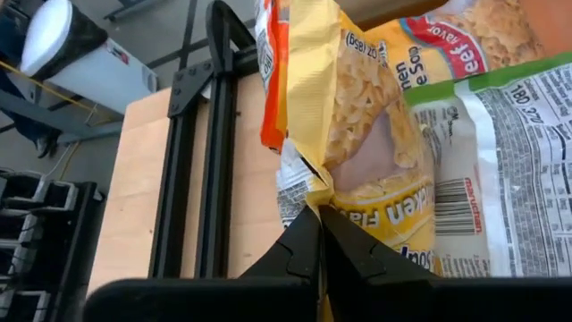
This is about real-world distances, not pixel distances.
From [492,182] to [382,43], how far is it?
100mm

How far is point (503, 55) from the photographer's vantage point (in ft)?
0.482

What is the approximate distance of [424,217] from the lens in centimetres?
12.1

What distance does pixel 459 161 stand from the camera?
0.140 metres

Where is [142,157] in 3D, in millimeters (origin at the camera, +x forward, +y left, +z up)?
(346, 175, 7)

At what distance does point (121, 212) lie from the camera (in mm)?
330

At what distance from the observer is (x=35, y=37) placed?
1.438m

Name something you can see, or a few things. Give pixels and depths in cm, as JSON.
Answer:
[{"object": "yellow noodle packet", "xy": [375, 152], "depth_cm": 11.4}]

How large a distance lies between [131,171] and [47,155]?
244.0 centimetres

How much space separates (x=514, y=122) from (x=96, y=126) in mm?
2379

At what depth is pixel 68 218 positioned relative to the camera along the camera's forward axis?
1508mm

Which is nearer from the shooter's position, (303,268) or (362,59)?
(303,268)

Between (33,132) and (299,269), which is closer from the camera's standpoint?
(299,269)

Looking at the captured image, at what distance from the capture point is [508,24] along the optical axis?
0.152m

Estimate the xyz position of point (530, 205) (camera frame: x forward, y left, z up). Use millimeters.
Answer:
(126, -106, -18)

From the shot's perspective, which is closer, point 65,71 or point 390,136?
point 390,136

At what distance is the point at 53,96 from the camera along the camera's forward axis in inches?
87.06

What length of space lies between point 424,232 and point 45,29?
191.7cm
